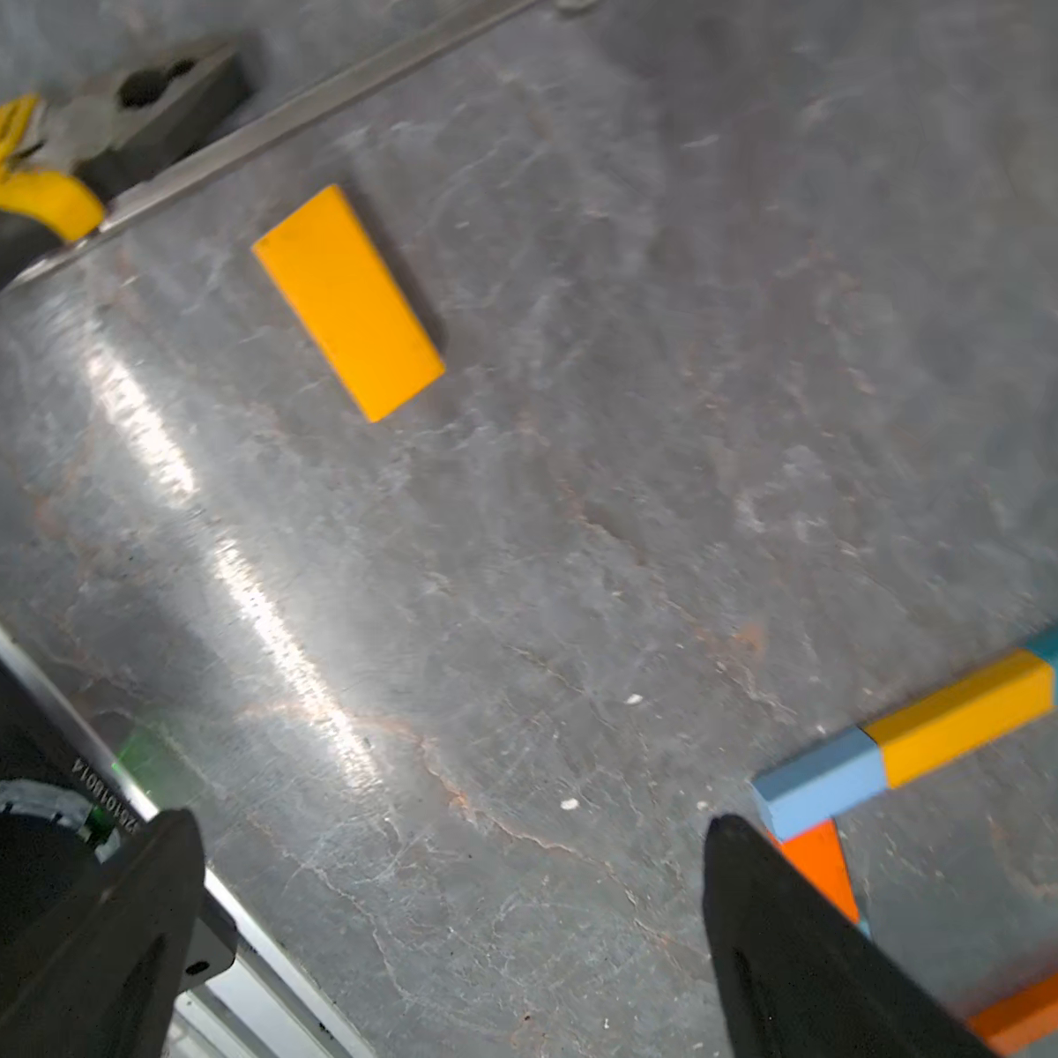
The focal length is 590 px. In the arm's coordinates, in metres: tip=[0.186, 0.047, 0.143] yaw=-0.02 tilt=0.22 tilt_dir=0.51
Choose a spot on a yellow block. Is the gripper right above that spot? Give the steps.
Yellow block: pixel (325, 266)
Spot straight below the gripper: (378, 523)
Offset right in the picture ≈ -0.014 m
Offset up in the picture ≈ 0.084 m
Picture right, in the arm's axes = (cos(yaw), sin(yaw)) = (cos(-0.02), sin(-0.02)) = (1.000, -0.020)
Picture up, in the arm's axes = (-sin(yaw), cos(yaw)) = (0.020, 1.000)
Move = offset right × picture right + offset up × picture up = -0.014 × (1.000, -0.020) + 0.084 × (0.020, 1.000) = (-0.012, 0.084) m
New position = tip + move = (0.186, 0.047) + (-0.012, 0.084) = (0.174, 0.131) m
Length of the move = √((-0.012)² + 0.084²) = 0.085 m
Lined up (within 0.02 m)? 0.085 ≥ 0.02, so no
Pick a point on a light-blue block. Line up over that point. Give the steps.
Light-blue block: pixel (837, 777)
Spot straight below the gripper: (378, 523)
Offset right in the picture ≈ 0.215 m
Offset up in the picture ≈ -0.134 m
Picture right, in the arm's axes = (cos(yaw), sin(yaw)) = (cos(-0.02), sin(-0.02)) = (1.000, -0.020)
Picture up, in the arm's axes = (-sin(yaw), cos(yaw)) = (0.020, 1.000)
Move = offset right × picture right + offset up × picture up = 0.215 × (1.000, -0.020) + (-0.134) × (0.020, 1.000) = (0.212, -0.138) m
New position = tip + move = (0.186, 0.047) + (0.212, -0.138) = (0.398, -0.091) m
Length of the move = √(0.212² + (-0.138)²) = 0.253 m
Lined up already (within 0.02 m)? 0.253 ≥ 0.02, so no
